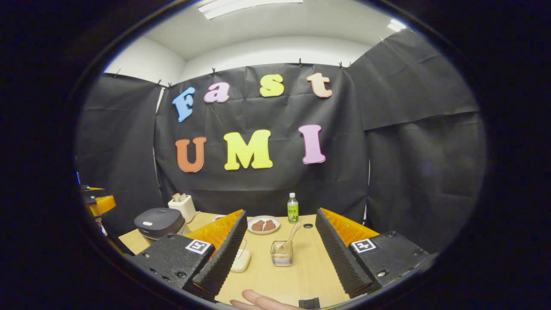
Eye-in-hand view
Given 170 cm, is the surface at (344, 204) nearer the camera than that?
Yes

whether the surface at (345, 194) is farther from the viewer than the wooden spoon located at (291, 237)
Yes

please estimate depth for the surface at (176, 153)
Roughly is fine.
About 101 cm

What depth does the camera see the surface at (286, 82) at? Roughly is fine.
About 99 cm

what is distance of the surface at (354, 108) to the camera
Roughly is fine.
About 89 cm

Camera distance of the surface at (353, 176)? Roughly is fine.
About 90 cm

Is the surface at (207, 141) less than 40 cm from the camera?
No

